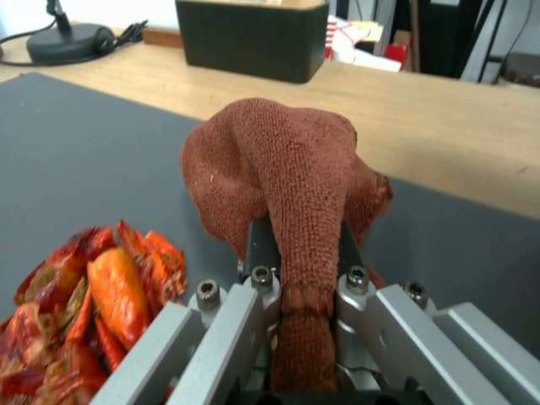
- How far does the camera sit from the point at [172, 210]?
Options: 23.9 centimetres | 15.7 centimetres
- 23.9 centimetres
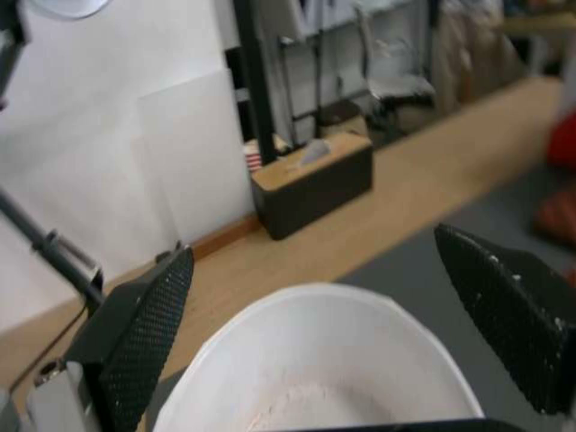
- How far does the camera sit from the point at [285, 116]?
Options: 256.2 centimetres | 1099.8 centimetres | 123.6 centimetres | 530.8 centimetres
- 256.2 centimetres
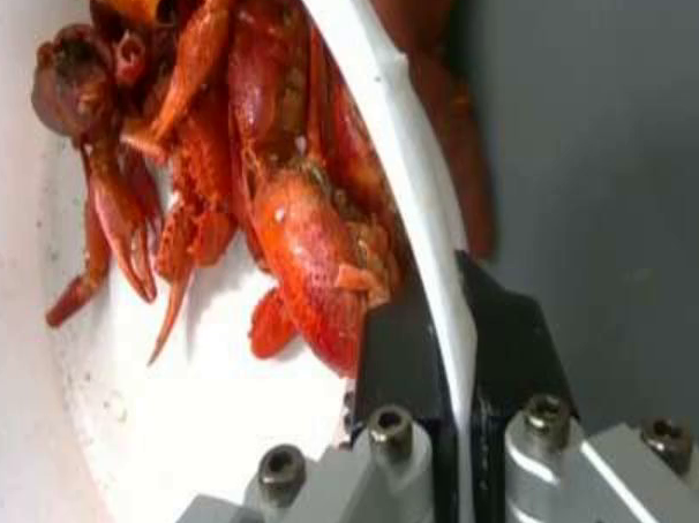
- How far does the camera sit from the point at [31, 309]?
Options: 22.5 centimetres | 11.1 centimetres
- 22.5 centimetres
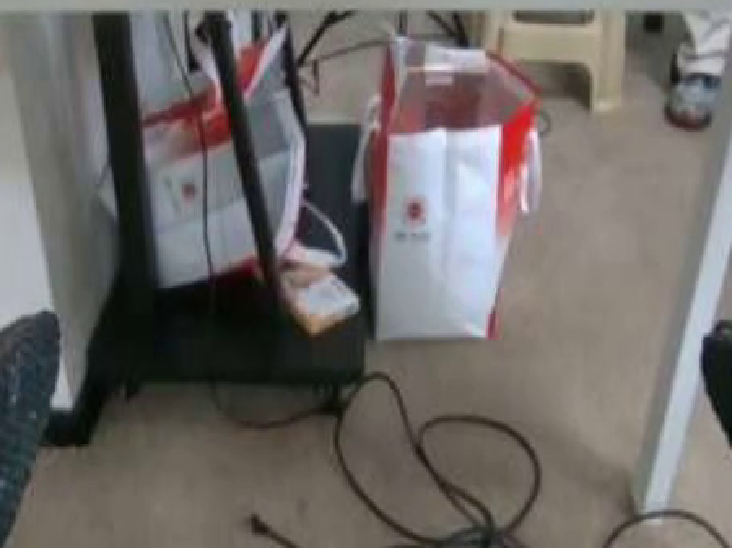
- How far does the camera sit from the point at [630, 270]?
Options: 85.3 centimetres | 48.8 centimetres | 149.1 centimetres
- 149.1 centimetres
